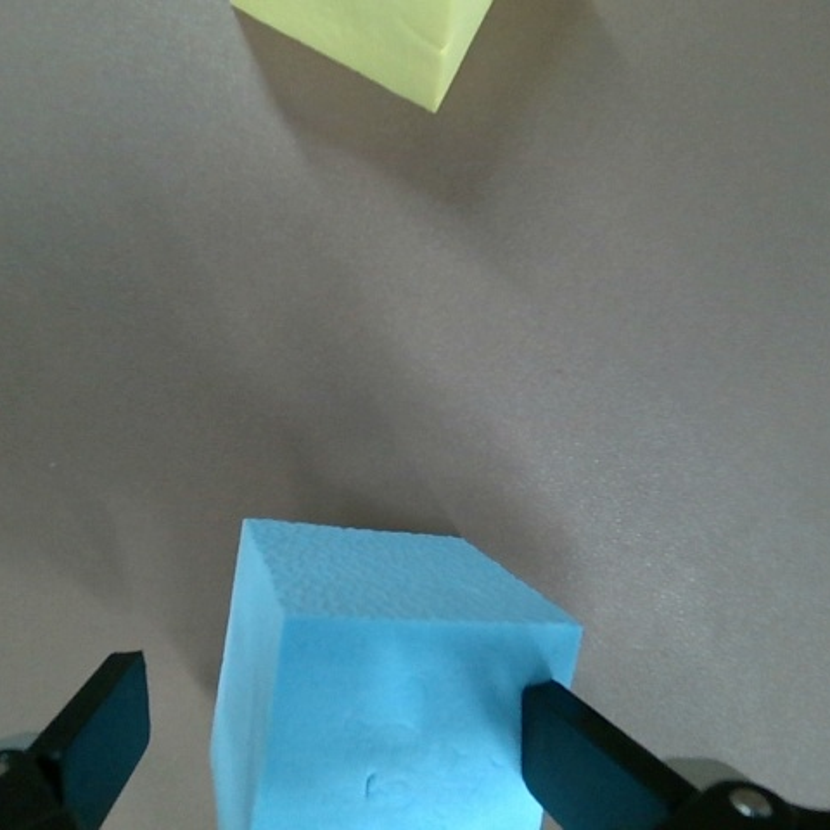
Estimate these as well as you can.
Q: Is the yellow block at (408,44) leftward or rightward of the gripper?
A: right
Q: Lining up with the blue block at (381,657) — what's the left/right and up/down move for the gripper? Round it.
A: 1 cm to the right, 2 cm up
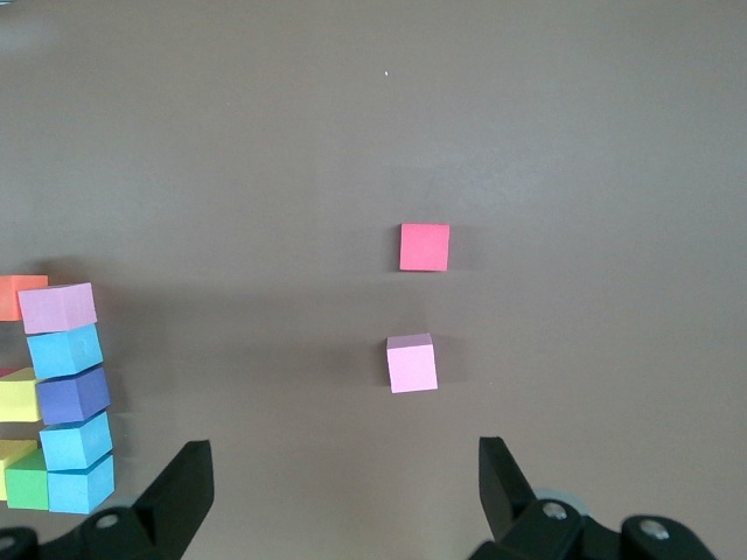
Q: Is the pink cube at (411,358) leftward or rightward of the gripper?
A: right
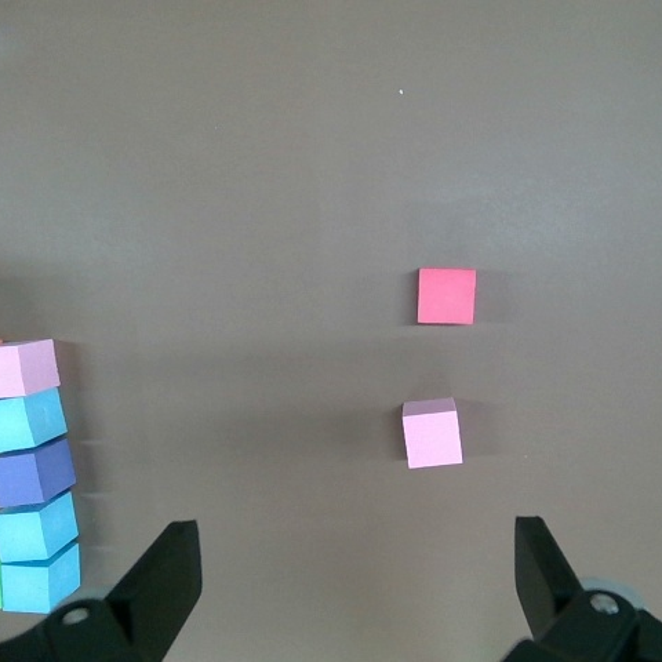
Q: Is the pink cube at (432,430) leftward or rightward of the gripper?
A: right
